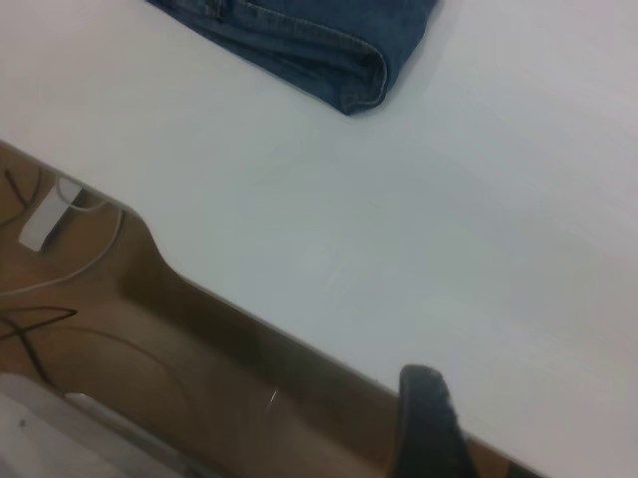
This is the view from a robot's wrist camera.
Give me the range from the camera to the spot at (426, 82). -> approx. 44.8 centimeters
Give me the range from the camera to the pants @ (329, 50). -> approx. 43.8 centimeters
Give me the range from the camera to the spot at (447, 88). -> approx. 44.4 centimeters
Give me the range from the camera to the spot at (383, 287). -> approx. 40.1 centimeters
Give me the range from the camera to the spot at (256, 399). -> approx. 109.3 centimeters
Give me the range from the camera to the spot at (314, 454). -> approx. 105.6 centimeters
